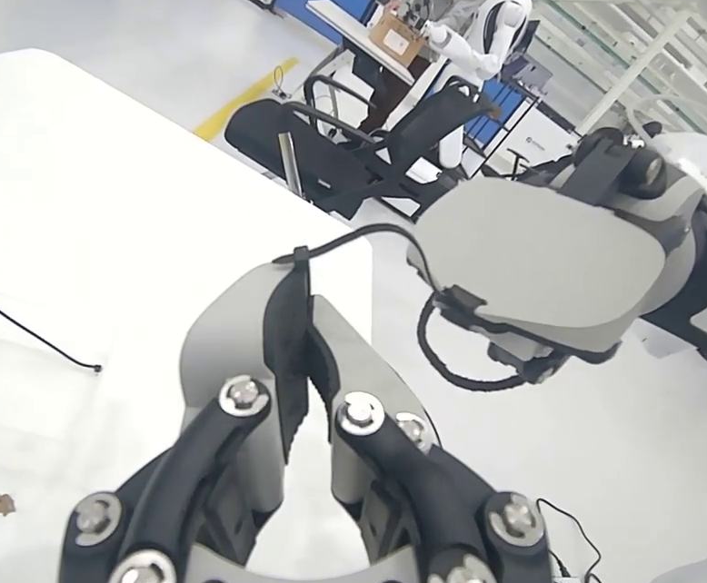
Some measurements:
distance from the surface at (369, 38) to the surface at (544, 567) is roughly 2.541 metres
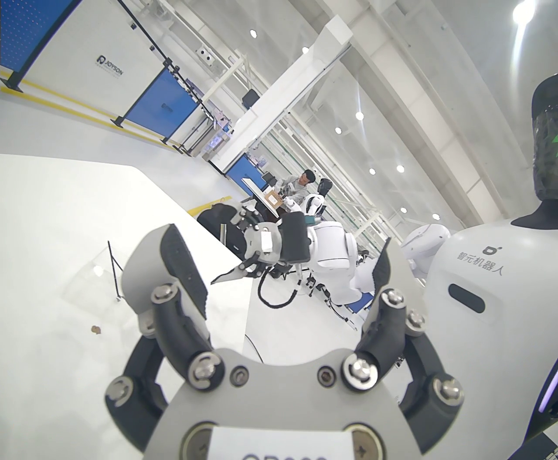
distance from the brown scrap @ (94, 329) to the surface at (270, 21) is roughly 5.944 metres
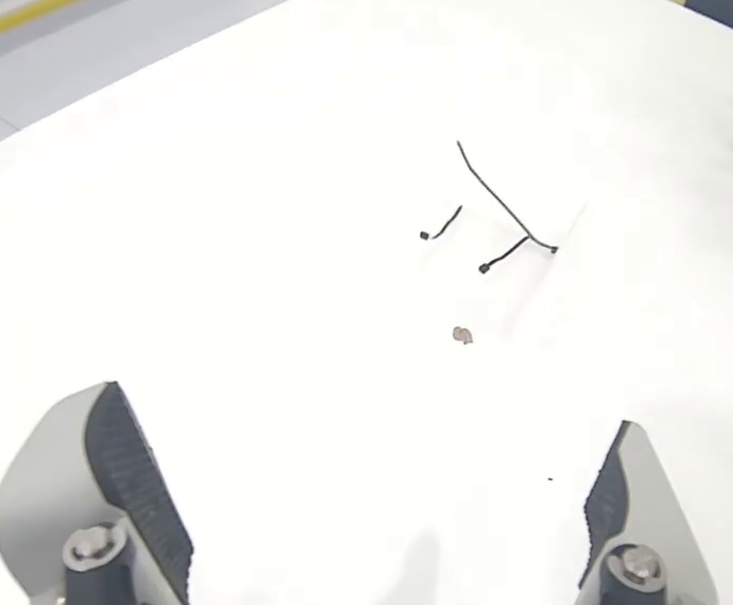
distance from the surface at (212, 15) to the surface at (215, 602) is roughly 2.091 metres
